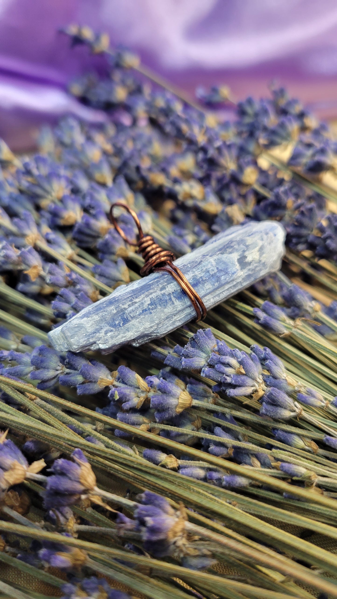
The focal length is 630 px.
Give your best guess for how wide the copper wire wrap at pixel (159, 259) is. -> 0.007 meters
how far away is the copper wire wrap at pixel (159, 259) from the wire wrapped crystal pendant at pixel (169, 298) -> 0.009 meters
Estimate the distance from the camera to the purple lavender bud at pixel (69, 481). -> 0.095 meters
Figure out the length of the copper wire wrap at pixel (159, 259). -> 0.028 meters
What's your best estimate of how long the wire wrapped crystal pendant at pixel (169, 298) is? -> 0.047 meters
